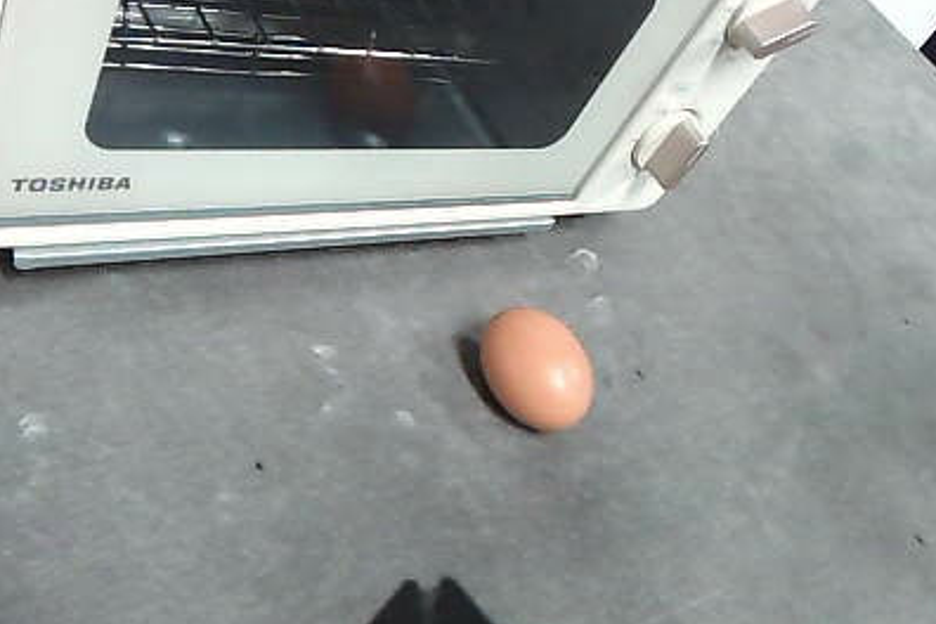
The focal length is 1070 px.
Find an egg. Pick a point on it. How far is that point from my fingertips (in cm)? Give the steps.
Where the fingertips would meet: at (440, 608), depth ~ 12.3 cm
Egg: at (537, 367), depth ~ 46.0 cm
Ahead = object depth - fingertip depth = 46.0 - 12.3 = 33.7 cm
Right of the fingertips ~ 4.5 cm
Down from the fingertips ~ -2.2 cm
Straight-line distance = sqrt(ahead**2 + right**2 + down**2) = sqrt(33.7**2 + 4.5**2 + (-2.2)**2) = 34.1 cm
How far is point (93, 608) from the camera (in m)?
0.339
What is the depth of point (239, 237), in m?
0.441
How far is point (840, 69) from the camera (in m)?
0.923
